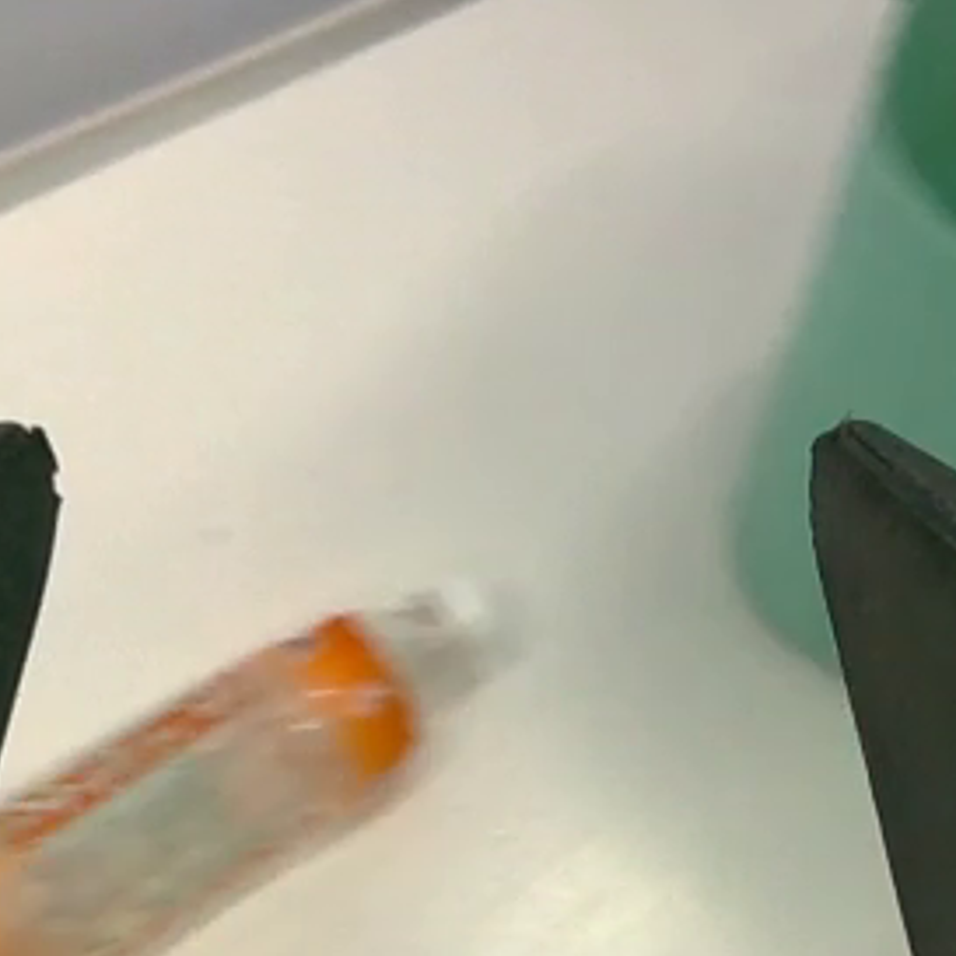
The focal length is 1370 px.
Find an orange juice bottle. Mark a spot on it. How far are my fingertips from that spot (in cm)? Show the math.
Where the fingertips would meet: at (432, 439), depth ≈ 14.9 cm
Orange juice bottle: at (113, 856), depth ≈ 40.4 cm
Ahead = object depth - fingertip depth = 40.4 - 14.9 = 25.5 cm
Right of the fingertips ≈ -10.5 cm
Down from the fingertips ≈ 15.2 cm
Straight-line distance = √(ahead² + right² + down²) = √(25.5² + (-10.5)² + 15.2²) = 31.5 cm
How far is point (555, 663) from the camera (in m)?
0.51
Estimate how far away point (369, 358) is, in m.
0.58
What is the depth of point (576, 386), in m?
0.58
